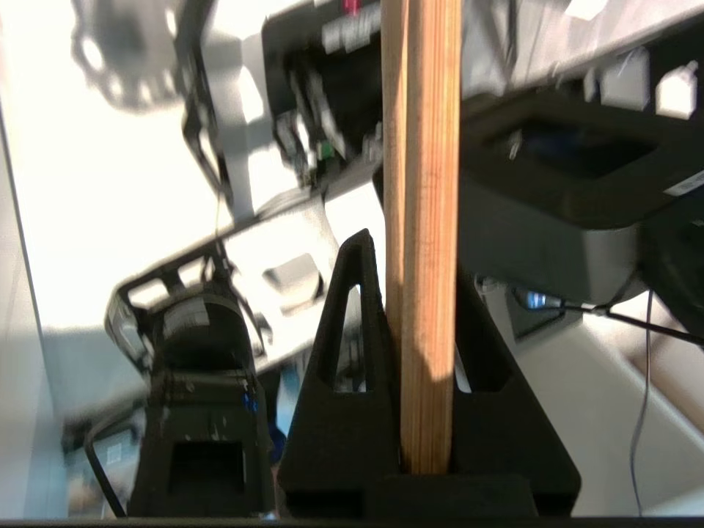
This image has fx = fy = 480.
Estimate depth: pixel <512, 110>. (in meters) About 0.431 meters
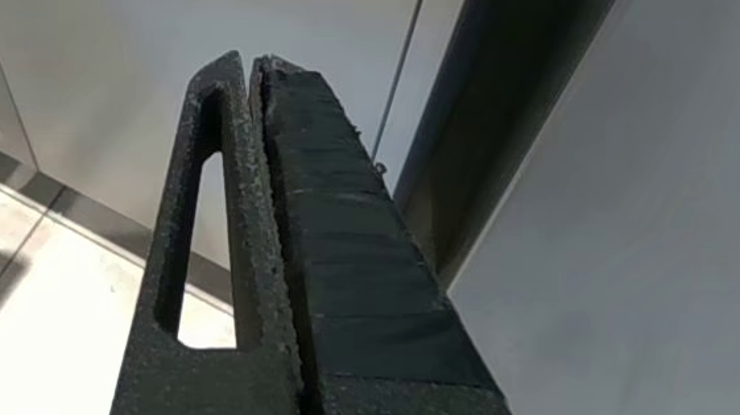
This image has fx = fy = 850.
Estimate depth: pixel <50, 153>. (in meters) About 0.743 meters
